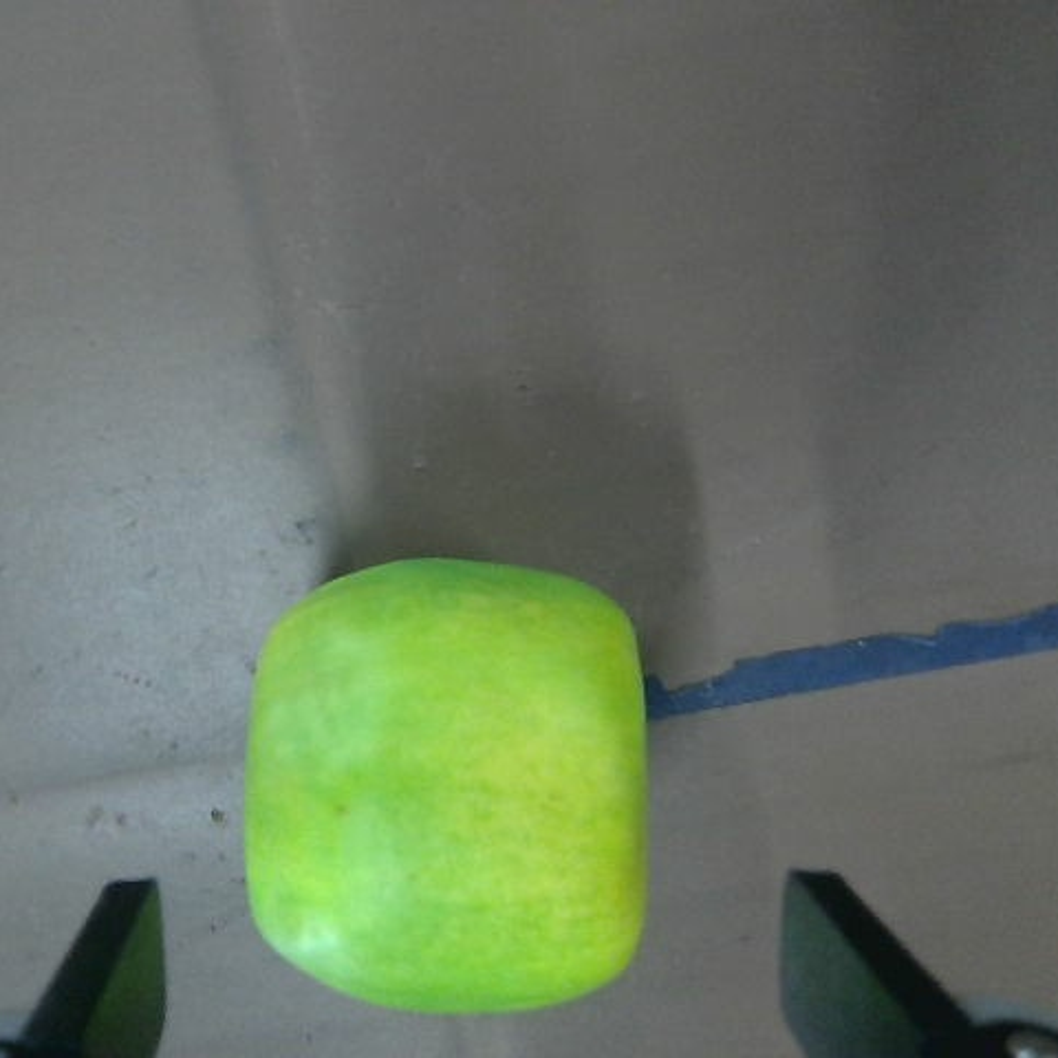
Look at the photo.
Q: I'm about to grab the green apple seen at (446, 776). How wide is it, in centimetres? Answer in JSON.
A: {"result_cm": 6.8}
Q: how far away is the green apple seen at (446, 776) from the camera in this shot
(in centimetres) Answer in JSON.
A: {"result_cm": 16.0}
